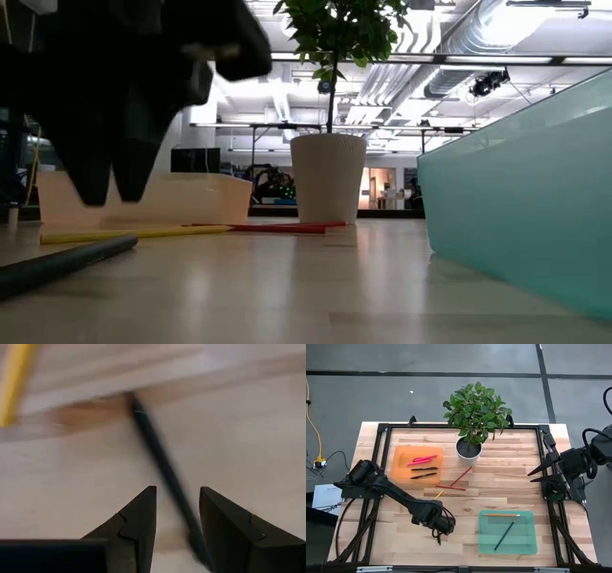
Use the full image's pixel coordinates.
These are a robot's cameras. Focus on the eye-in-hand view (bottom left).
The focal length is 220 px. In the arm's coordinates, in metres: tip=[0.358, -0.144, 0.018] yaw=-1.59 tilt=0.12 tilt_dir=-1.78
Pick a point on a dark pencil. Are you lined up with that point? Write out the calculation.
Dark pencil: at (163, 470)
Spot straight below the gripper: (172, 473)
Offset right in the picture ≈ -0.006 m
Offset up in the picture ≈ 0.003 m
Picture right, in the arm's axes = (cos(yaw), sin(yaw)) = (cos(-1.59), sin(-1.59)) = (-0.019, -1.000)
Picture up, in the arm's axes = (-sin(yaw), cos(yaw)) = (1.000, -0.019)
Move = offset right * picture right + offset up * picture up = -0.006 * (-0.019, -1.000) + 0.003 * (1.000, -0.019) = (0.003, 0.006) m
Goal = tip + move = (0.358, -0.144) + (0.003, 0.006) = (0.361, -0.138) m
Distance to move = sqrt(0.003^2 + 0.006^2) = 0.007 m
Lined up (within 0.02 m)? 0.007 < 0.02, so yes
